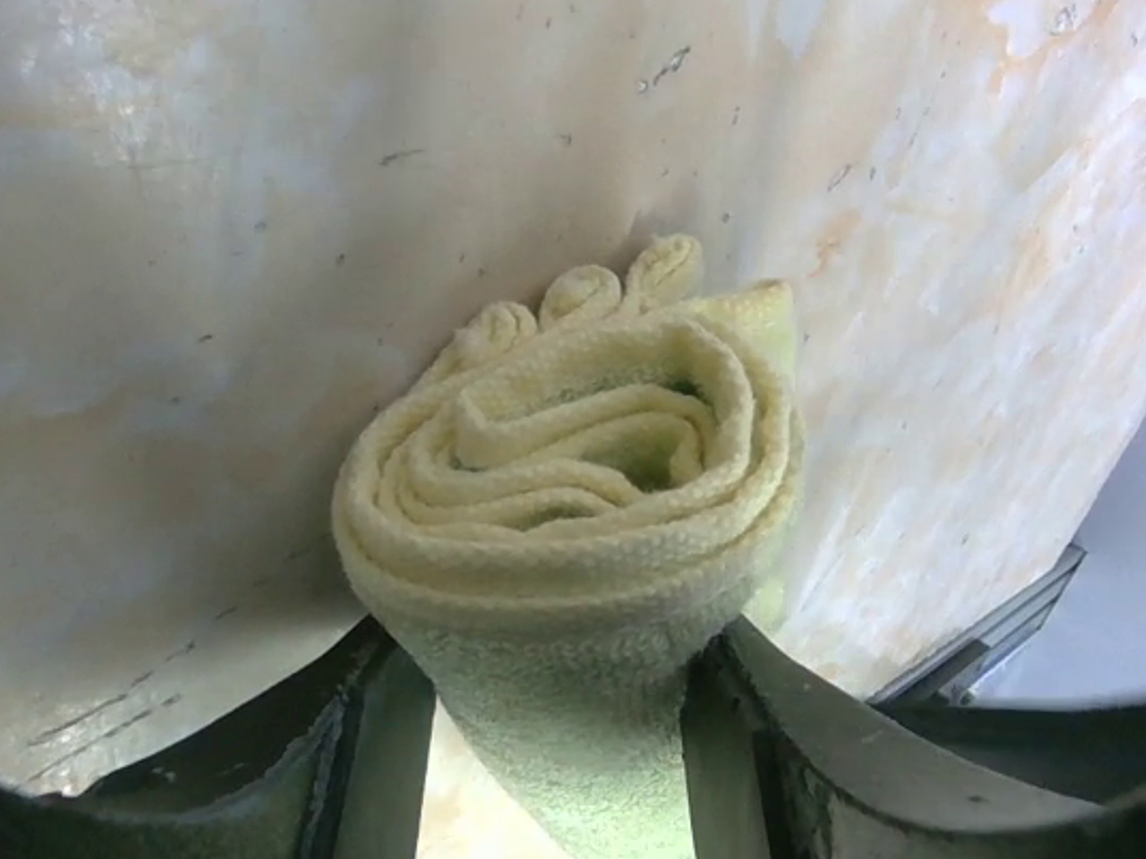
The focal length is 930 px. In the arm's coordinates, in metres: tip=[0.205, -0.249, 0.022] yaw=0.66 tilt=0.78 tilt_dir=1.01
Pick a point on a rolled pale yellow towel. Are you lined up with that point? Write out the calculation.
Rolled pale yellow towel: at (571, 462)
Going straight down, the gripper lands at: (484, 551)
Error right in the image ≈ -0.006 m, after correcting for the viewing angle (in raw pixels, the point is right of the landing spot)
Error up in the image ≈ 0.035 m
Image right, in the arm's axes = (cos(yaw), sin(yaw)) = (cos(0.66), sin(0.66)) = (0.790, 0.613)
Image up, in the arm's axes = (-sin(yaw), cos(yaw)) = (-0.613, 0.790)
Move = error right × image right + error up × image up = -0.006 × (0.790, 0.613) + 0.035 × (-0.613, 0.790) = (-0.026, 0.024) m
New position = tip + move = (0.205, -0.249) + (-0.026, 0.024) = (0.179, -0.225) m
Length of the move = √((-0.026)² + 0.024²) = 0.035 m
Lined up (within 0.02 m)? 0.035 ≥ 0.02, so no
